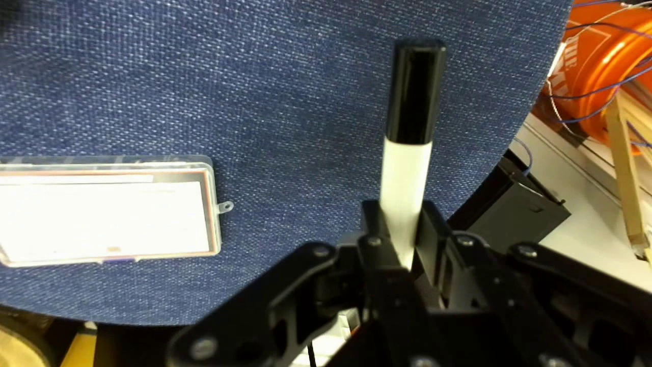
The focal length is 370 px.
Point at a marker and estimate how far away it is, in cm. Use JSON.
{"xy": [419, 55], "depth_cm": 12.7}
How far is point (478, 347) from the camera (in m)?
0.084
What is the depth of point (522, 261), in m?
0.117
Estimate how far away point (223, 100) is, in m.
0.275
